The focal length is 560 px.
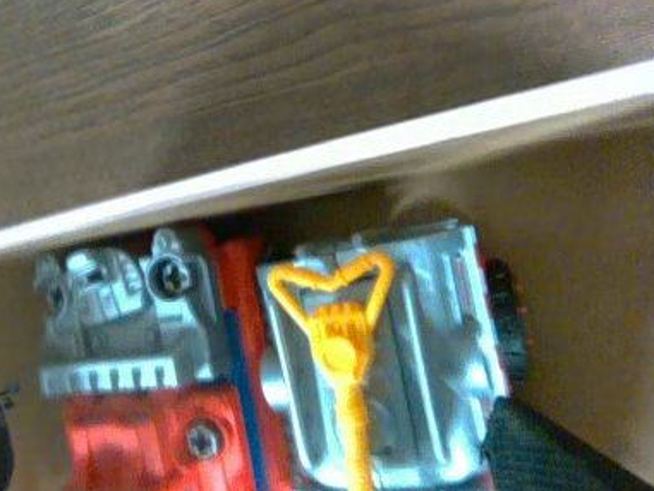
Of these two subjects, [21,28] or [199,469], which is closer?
[199,469]

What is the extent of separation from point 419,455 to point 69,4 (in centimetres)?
21.1

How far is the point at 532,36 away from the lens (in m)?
0.17

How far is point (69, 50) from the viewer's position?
0.21 metres

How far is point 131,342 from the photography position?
0.15 meters

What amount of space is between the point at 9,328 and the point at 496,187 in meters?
0.15

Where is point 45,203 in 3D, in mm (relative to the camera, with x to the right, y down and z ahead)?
(-121, -18, 224)

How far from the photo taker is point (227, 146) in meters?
0.20

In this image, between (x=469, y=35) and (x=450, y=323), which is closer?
(x=450, y=323)

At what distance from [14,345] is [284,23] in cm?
13.5

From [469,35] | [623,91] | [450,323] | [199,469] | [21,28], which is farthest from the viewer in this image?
[21,28]

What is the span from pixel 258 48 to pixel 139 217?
100 mm

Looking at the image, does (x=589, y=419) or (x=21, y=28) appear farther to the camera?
(x=21, y=28)

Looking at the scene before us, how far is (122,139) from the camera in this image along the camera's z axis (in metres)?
0.21

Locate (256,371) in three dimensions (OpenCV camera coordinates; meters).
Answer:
(-0.021, 0.036, 0.160)

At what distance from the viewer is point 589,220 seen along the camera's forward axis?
0.558 ft

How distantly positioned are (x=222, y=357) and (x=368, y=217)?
0.07 m

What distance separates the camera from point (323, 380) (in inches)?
4.62

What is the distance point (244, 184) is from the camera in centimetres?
9.8

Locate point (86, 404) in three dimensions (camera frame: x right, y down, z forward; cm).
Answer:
(-6.7, 4.4, 14.7)

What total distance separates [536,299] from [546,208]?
1.05 inches

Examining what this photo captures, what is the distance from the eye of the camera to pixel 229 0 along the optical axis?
7.59 inches

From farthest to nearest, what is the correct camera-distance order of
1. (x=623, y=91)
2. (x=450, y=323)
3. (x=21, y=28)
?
(x=21, y=28) → (x=450, y=323) → (x=623, y=91)
